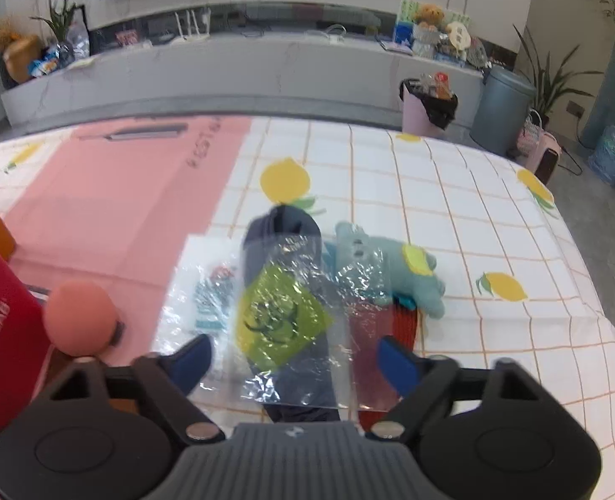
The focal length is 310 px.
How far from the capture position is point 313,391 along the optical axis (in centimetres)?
13.3

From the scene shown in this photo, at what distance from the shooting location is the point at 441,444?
0.047 meters

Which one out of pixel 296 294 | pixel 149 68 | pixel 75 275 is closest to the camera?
pixel 296 294

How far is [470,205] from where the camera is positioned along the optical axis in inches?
11.54

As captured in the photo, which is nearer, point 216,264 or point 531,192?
point 216,264

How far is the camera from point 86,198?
26.4 cm

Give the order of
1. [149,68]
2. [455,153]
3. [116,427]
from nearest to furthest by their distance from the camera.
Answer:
[116,427]
[455,153]
[149,68]

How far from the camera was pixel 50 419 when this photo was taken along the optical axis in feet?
0.142

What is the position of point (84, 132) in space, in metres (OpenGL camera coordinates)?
(-0.321, 0.176, -0.351)

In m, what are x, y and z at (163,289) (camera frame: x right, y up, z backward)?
(-0.102, -0.027, -0.206)

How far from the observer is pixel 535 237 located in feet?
0.884

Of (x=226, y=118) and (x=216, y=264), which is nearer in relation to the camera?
(x=216, y=264)

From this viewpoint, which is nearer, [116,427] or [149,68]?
[116,427]

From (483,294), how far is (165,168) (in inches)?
12.56

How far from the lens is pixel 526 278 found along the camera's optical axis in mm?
232

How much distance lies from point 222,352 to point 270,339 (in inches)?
1.69

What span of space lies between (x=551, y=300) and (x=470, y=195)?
14.1 cm

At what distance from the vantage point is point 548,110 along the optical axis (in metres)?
1.246

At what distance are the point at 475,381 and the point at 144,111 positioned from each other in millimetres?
1678

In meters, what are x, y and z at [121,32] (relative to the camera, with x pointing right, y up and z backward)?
(-1.084, 1.311, -1.290)

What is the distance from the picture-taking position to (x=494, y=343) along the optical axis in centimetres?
19.2

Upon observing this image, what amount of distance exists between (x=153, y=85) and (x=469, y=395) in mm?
1770

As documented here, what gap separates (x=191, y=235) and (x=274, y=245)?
0.080m
